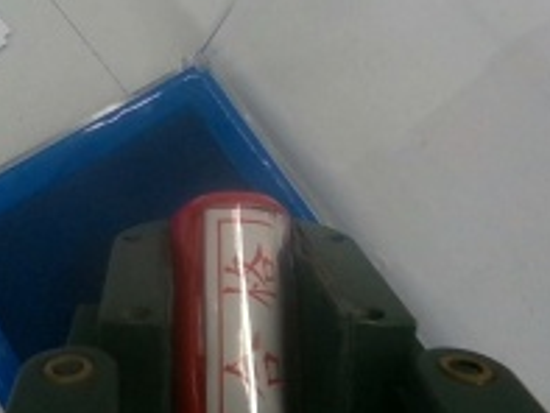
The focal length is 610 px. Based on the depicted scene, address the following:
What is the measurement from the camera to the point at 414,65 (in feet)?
0.620

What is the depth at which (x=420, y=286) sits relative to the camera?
0.166 meters

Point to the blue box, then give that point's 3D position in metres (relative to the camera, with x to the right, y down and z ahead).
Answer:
[4,283], at (-0.060, 0.017, 0.125)

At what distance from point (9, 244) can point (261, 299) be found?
2.72 inches

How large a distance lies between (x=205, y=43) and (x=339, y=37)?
40mm

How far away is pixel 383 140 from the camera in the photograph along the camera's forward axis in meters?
0.178

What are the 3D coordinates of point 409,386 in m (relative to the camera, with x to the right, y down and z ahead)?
(0.016, 0.022, 0.075)

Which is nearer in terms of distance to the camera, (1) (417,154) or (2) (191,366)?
(2) (191,366)

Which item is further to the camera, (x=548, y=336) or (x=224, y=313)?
(x=548, y=336)

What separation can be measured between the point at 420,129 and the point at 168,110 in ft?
0.245

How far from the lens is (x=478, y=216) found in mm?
177

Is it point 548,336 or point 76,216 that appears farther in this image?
point 548,336

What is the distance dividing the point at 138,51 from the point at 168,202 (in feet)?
0.173

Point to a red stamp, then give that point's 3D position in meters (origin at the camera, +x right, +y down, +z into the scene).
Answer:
(235, 325), at (-0.006, 0.017, 0.087)

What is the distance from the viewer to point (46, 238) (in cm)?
13.1

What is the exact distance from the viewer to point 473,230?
0.176m

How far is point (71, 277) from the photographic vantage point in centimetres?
13.0

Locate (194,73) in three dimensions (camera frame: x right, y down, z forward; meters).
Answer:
(-0.020, -0.033, 0.151)

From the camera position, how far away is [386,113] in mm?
182
